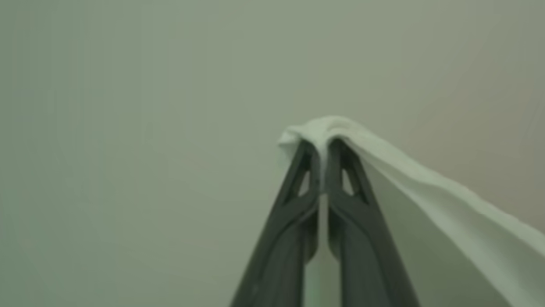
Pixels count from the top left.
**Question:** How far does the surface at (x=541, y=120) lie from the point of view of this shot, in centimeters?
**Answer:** About 33.6 cm

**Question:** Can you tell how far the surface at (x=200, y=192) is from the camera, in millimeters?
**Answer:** About 344 mm

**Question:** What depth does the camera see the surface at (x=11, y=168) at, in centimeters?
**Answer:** About 32.5 cm

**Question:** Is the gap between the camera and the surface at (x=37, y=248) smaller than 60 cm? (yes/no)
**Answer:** Yes

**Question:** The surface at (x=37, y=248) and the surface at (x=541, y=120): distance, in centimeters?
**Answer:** About 45.7 cm

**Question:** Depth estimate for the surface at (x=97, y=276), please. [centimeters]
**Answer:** About 34.5 cm

